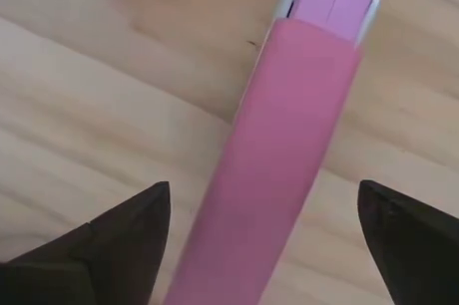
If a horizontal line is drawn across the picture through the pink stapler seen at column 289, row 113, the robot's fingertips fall below it.
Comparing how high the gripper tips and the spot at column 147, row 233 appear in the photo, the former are higher.
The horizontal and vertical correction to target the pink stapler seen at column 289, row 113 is 0.7 centimetres right and 2.7 centimetres up.
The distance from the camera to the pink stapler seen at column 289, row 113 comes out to 10.5 centimetres.
